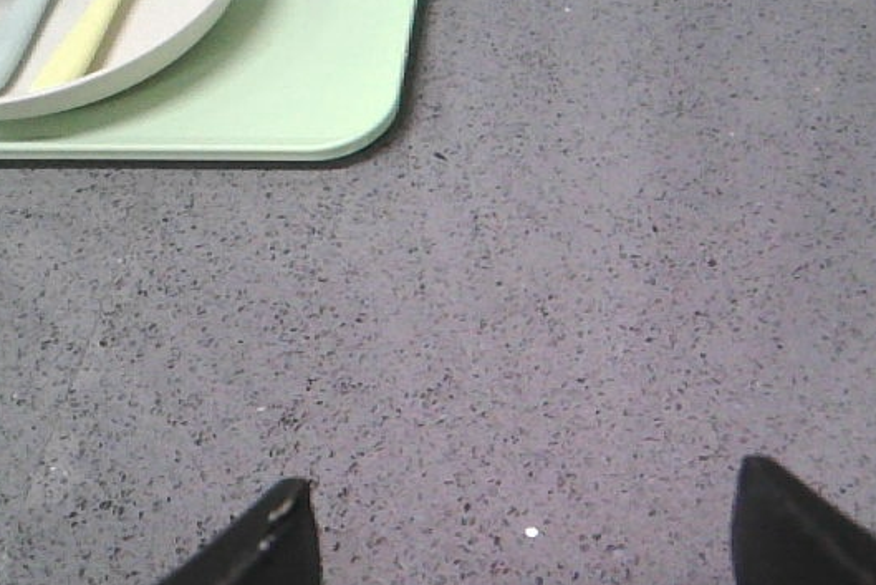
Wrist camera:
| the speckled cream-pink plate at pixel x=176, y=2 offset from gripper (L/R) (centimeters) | 18 to the left |
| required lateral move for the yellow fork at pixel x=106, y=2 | left |
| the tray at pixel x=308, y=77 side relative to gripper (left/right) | left |
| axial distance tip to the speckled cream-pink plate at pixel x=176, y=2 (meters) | 0.35 |
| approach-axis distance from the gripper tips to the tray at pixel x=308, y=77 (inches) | 12 |
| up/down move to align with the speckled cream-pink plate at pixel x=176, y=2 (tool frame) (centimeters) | 7 up |
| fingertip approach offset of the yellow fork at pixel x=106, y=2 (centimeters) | 34 |
